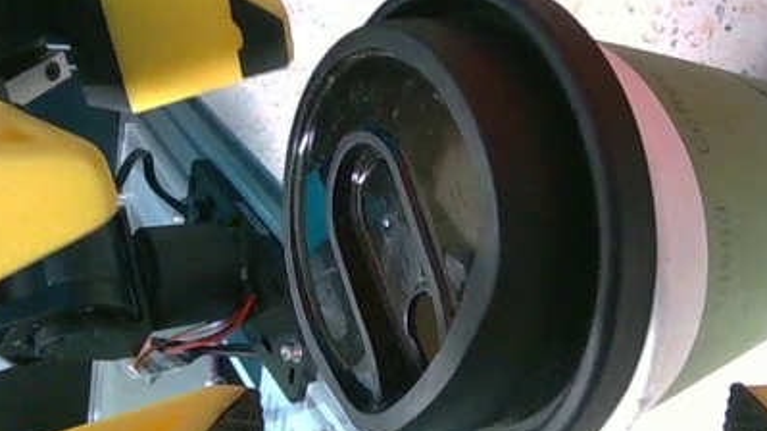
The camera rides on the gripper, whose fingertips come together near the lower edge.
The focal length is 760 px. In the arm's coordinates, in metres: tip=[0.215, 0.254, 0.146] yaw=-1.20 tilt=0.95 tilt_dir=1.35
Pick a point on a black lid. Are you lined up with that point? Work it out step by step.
Black lid: pixel (471, 206)
Going straight down, the gripper lands at: (620, 382)
Offset right in the picture ≈ -0.013 m
Offset up in the picture ≈ 0.025 m
Picture right, in the arm's axes = (cos(yaw), sin(yaw)) = (cos(-1.20), sin(-1.20)) = (0.362, -0.932)
Picture up, in the arm's axes = (-sin(yaw), cos(yaw)) = (0.932, 0.362)
Move = offset right × picture right + offset up × picture up = -0.013 × (0.362, -0.932) + 0.025 × (0.932, 0.362) = (0.019, 0.021) m
Goal = tip + move = (0.215, 0.254) + (0.019, 0.021) = (0.234, 0.275) m
Length of the move = √(0.019² + 0.021²) = 0.028 m
Lined up (within 0.02 m)? 0.028 ≥ 0.02, so no
